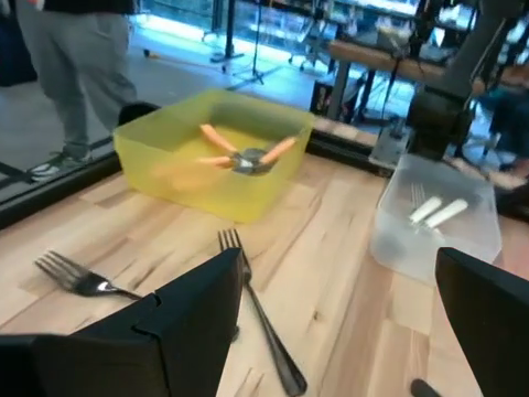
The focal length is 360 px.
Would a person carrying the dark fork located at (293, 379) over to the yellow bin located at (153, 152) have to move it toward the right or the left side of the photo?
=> Left
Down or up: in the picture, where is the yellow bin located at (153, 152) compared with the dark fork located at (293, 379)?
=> Up
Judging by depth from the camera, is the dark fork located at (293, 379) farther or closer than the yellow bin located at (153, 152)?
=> Closer
